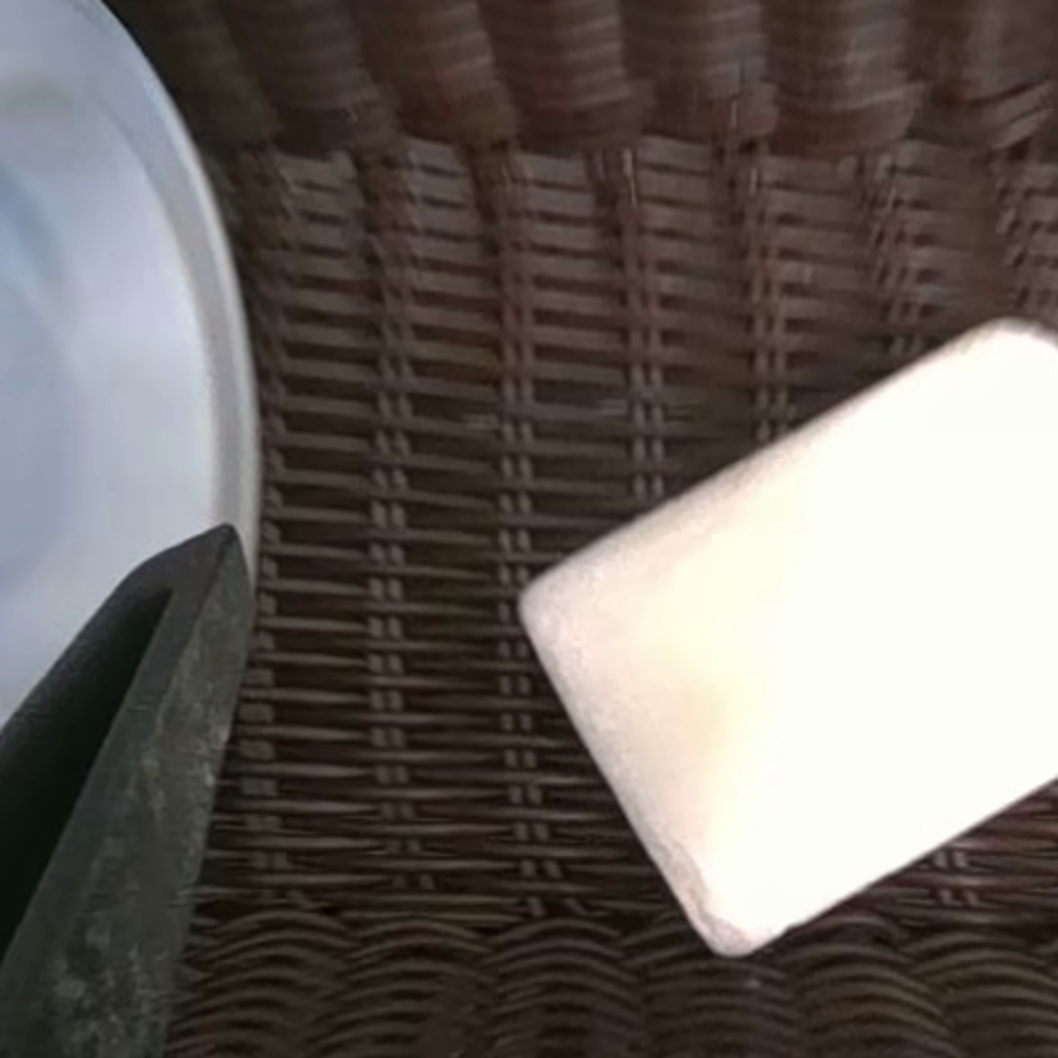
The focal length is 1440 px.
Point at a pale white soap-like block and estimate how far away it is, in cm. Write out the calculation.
Pixel: (901, 615)
Opposite edges: (774, 444), (987, 817)
Apparent size = √((987 - 774)² + (817 - 444)²) = 430 px
Real size ≈ 6.0 cm
Distance from the camera = focal length × real size / apparent size = 1440 × 6.0 / 430 = 20.1 cm
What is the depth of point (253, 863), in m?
0.229
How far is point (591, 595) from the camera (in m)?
0.202
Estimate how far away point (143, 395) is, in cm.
20.3
